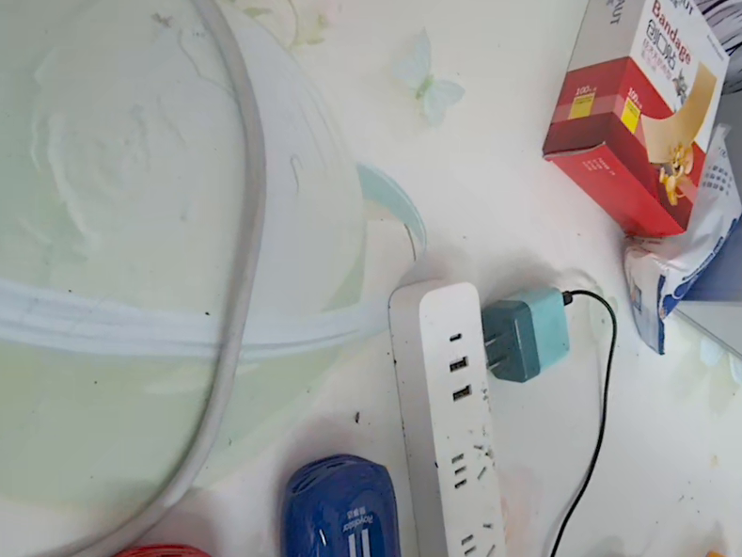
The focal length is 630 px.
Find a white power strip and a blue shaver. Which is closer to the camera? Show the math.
White power strip: at (434, 310), depth ≈ 30.5 cm
Blue shaver: at (339, 510), depth ≈ 26.7 cm
Compare the depths: 26.7 < 30.5
Closer: blue shaver
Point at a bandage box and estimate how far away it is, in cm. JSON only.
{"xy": [628, 137], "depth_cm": 36.9}
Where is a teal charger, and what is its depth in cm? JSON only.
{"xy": [521, 322], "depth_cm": 34.4}
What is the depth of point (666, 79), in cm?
39.2
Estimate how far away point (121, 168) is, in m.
0.24
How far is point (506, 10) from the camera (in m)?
0.36
